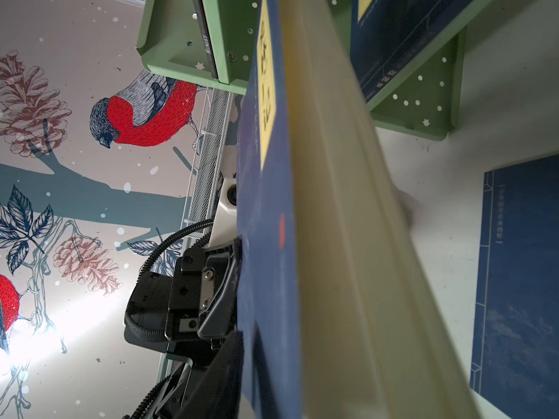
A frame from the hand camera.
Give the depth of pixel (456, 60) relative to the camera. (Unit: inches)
Approx. 10.9 inches
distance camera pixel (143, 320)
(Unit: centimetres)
Approx. 24.7 centimetres
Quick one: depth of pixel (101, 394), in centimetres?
Approx. 58.1 centimetres
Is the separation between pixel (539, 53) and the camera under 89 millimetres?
No
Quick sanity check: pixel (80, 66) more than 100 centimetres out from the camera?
No
